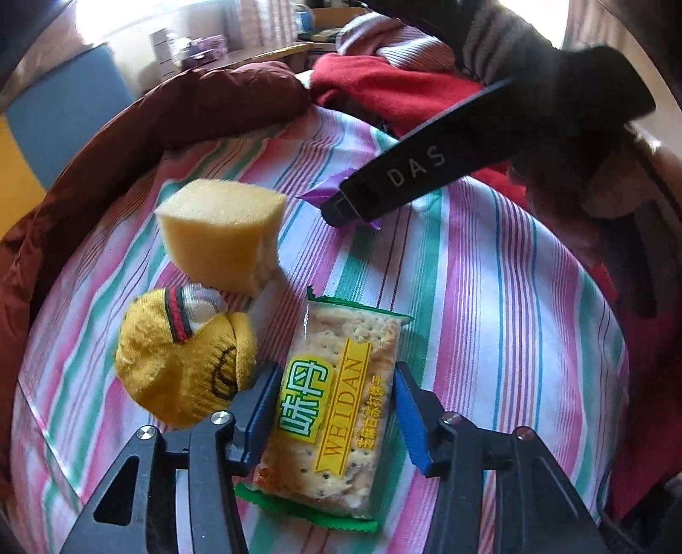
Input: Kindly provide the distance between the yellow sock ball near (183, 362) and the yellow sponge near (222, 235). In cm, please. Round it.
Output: approximately 6 cm
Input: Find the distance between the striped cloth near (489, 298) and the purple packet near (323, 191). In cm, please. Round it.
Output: approximately 13 cm
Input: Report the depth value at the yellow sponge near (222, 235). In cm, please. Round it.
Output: approximately 11 cm
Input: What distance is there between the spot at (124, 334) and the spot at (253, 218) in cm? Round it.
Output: approximately 8 cm
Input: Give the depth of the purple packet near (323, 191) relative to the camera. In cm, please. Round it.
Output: approximately 16 cm
